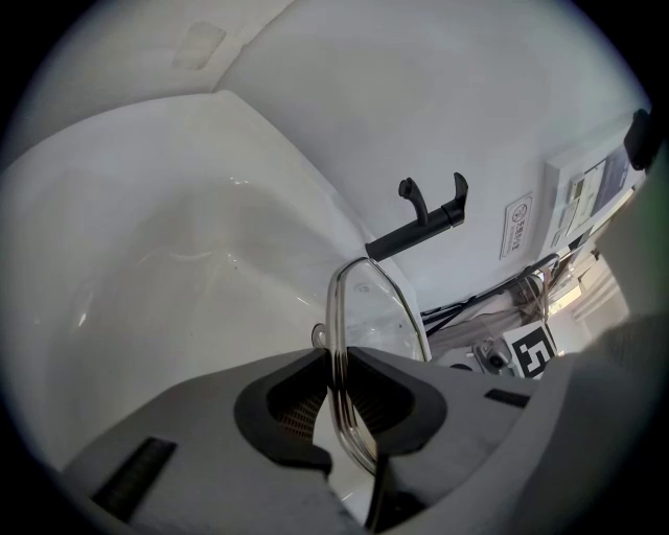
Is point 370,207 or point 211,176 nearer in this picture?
point 211,176

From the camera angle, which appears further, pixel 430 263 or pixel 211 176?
pixel 430 263

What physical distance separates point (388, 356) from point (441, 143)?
13.96 inches

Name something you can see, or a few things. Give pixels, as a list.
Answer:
- notice (520, 226)

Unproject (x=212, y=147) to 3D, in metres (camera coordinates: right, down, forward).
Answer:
(-0.109, -0.108, 0.100)

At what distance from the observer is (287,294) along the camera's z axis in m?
0.242

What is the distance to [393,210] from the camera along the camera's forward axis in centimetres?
32.2

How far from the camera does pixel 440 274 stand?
48.6cm

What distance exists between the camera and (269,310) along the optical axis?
21.0cm

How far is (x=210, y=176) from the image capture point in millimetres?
102

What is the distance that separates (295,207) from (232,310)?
0.149 m

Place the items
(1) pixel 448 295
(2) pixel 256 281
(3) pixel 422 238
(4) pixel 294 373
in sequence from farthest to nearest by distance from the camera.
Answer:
(1) pixel 448 295 > (3) pixel 422 238 > (2) pixel 256 281 > (4) pixel 294 373

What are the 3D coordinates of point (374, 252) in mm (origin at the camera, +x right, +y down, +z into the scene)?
(76, -29, 291)

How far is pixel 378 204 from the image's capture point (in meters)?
0.310

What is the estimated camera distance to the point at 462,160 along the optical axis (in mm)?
230

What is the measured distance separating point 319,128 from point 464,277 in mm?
664

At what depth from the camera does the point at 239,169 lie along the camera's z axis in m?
0.125

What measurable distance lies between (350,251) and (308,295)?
10.4 cm
